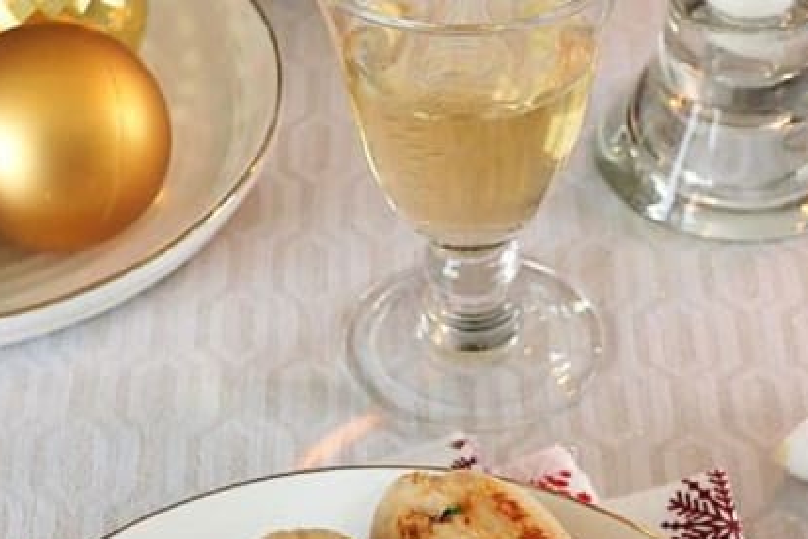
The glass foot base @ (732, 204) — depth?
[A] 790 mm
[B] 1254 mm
A
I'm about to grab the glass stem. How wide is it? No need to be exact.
25 mm
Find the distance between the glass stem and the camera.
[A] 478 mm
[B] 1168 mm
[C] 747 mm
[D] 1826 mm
C
